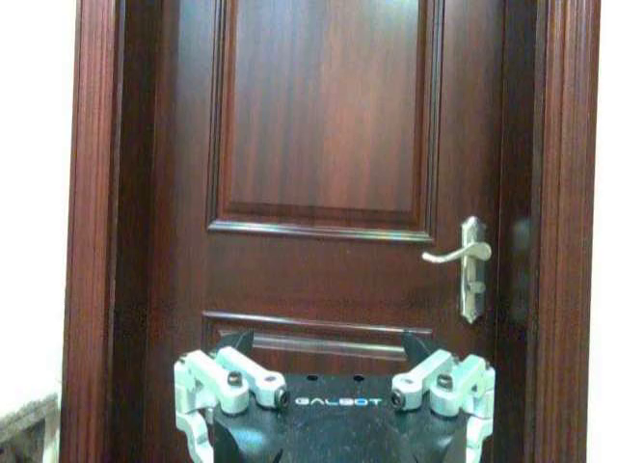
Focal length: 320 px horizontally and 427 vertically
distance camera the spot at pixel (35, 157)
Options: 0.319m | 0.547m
0.547m
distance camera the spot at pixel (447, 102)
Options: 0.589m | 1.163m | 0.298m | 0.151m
0.589m
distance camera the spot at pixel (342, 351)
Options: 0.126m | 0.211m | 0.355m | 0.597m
0.597m
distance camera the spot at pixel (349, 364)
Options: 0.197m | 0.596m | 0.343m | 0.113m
0.596m
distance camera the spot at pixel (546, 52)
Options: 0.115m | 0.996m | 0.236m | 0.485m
0.485m
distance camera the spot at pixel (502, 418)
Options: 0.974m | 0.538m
0.538m
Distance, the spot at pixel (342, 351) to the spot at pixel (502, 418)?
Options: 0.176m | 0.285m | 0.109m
0.285m
